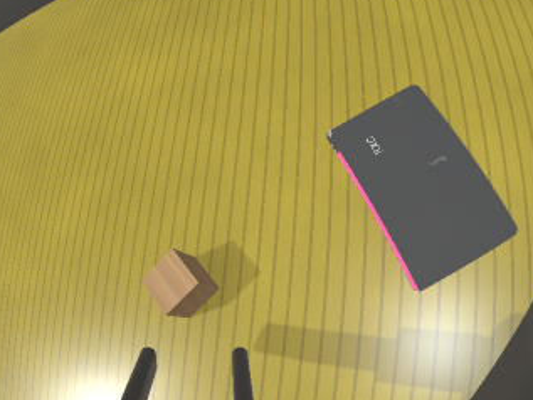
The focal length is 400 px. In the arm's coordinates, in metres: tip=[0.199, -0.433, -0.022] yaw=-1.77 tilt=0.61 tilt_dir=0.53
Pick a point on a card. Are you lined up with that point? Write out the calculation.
Card: pixel (421, 187)
Going straight down, the gripper lands at: (223, 357)
Offset right in the picture ≈ 0.096 m
Offset up in the picture ≈ 0.069 m
Picture right, in the arm's axes = (cos(yaw), sin(yaw)) = (cos(-1.77), sin(-1.77)) = (-0.198, -0.980)
Picture up, in the arm's axes = (-sin(yaw), cos(yaw)) = (0.980, -0.198)
Move = offset right × picture right + offset up × picture up = 0.096 × (-0.198, -0.980) + 0.069 × (0.980, -0.198) = (0.049, -0.108) m
Goal = tip + move = (0.199, -0.433) + (0.049, -0.108) = (0.248, -0.541) m
Distance to move = √(0.049² + (-0.108)²) = 0.119 m
Lined up (within 0.02 m)? 0.119 ≥ 0.02, so no
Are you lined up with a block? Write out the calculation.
Block: pixel (180, 284)
Going straight down, the gripper lands at: (223, 357)
Offset right in the picture ≈ -0.010 m
Offset up in the picture ≈ 0.033 m
Picture right, in the arm's axes = (cos(yaw), sin(yaw)) = (cos(-1.77), sin(-1.77)) = (-0.198, -0.980)
Picture up, in the arm's axes = (-sin(yaw), cos(yaw)) = (0.980, -0.198)
Move = offset right × picture right + offset up × picture up = -0.010 × (-0.198, -0.980) + 0.033 × (0.980, -0.198) = (0.034, 0.003) m
Goal = tip + move = (0.199, -0.433) + (0.034, 0.003) = (0.233, -0.430) m
Distance to move = √(0.034² + 0.003²) = 0.034 m
Lined up (within 0.02 m)? 0.034 ≥ 0.02, so no
